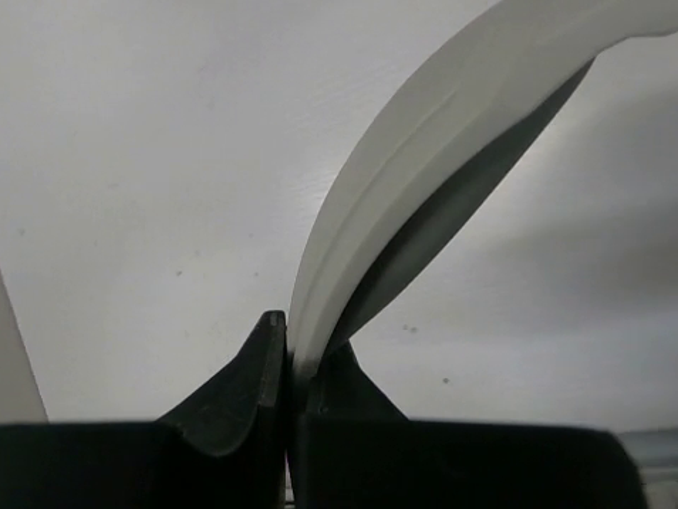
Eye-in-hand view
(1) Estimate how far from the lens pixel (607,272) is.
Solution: The camera is 314 mm from pixel (607,272).
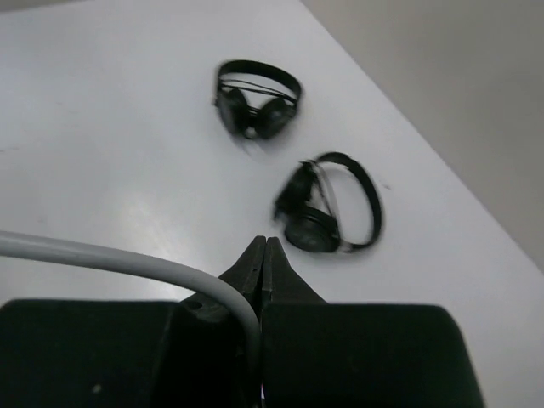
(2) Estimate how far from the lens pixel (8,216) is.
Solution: The camera is 410 mm from pixel (8,216).
